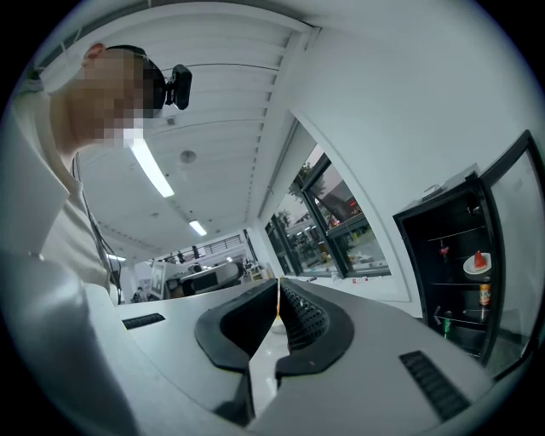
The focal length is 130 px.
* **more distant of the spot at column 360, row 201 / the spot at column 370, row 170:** the spot at column 360, row 201
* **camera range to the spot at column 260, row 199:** 3.29 m
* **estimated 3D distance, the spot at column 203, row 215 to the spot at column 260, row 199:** 1.59 m
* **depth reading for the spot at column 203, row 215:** 3.11 m
